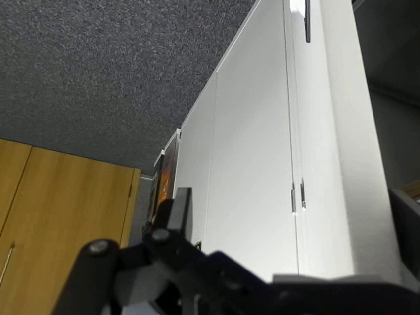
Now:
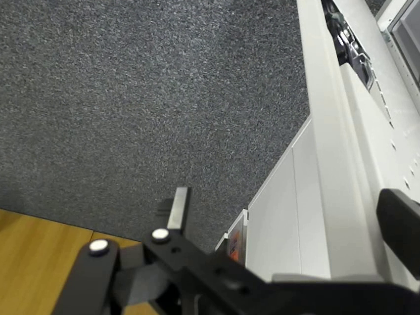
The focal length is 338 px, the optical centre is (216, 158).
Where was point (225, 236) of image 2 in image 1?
[162, 152]
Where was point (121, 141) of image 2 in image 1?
[45, 58]
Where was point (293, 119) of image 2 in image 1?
[216, 44]
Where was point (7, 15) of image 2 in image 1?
out of view
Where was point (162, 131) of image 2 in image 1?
[86, 49]
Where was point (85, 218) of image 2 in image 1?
[21, 134]
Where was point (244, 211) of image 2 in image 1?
[177, 130]
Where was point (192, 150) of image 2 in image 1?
[120, 70]
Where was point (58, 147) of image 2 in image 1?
out of view
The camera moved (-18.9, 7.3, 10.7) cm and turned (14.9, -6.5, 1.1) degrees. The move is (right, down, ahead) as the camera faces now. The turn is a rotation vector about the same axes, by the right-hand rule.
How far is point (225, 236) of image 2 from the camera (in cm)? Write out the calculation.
In image 1: (162, 152)
Lens distortion: small
With the camera's turn undone = (162, 152) rotated by (-14.9, 6.5, -1.1) degrees = (201, 242)
Parallax in x = 201 - 225 = -24 px
Pixels from centre = 201 - 216 = -15 px
Depth = (focal length · move right - pixels from centre · move ahead) / parallax = (338 · (-18.9) - (-15) · 10.7) / (-24) = (-6388.2 - (-160.5)) / (-24) = -6227.7 / (-24) = 259.5 cm
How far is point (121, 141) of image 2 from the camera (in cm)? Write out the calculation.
In image 1: (45, 58)
Lens distortion: small
With the camera's turn undone = (45, 58) rotated by (-14.9, 6.5, -1.1) degrees = (95, 154)
Parallax in x = 95 - 121 = -26 px
Pixels from centre = 95 - 216 = -121 px
Depth = (focal length · move right - pixels from centre · move ahead) / parallax = (338 · (-18.9) - (-121) · 10.7) / (-26) = (-6388.2 - (-1294.7)) / (-26) = -5093.5 / (-26) = 195.9 cm
